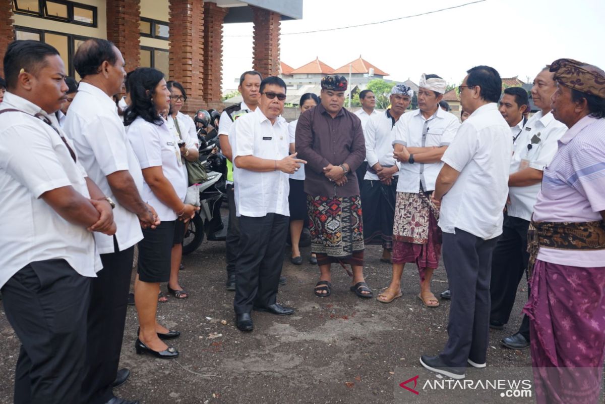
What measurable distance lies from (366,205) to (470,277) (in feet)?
9.60

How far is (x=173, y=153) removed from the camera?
11.5 feet

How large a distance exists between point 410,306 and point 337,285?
0.85 meters

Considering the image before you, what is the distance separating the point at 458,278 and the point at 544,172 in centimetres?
91

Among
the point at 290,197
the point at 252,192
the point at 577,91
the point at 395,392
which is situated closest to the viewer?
the point at 577,91

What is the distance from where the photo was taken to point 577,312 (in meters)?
2.59

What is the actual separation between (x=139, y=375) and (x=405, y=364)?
1.83 meters

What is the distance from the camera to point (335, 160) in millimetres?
4805

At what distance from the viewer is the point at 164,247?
3.39m

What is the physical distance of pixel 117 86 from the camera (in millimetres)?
2785

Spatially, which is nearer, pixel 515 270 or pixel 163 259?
pixel 163 259

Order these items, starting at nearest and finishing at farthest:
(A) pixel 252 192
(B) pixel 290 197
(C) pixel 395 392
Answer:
(C) pixel 395 392, (A) pixel 252 192, (B) pixel 290 197

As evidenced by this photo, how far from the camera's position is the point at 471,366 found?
349 centimetres

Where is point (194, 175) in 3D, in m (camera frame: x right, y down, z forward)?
(-1.01, -0.24, 4.57)

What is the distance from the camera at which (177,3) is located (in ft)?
36.5

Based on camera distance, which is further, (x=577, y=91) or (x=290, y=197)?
(x=290, y=197)

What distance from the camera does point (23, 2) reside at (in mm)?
10719

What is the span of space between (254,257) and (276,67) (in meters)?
11.7

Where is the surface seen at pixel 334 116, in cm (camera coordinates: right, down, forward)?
(32, -84, 487)

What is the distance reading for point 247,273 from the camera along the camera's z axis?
4.07 meters

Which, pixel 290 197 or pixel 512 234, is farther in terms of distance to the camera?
pixel 290 197

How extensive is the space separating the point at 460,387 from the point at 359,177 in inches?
141

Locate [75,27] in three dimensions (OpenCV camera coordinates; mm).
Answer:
(-5391, -4146, 11672)
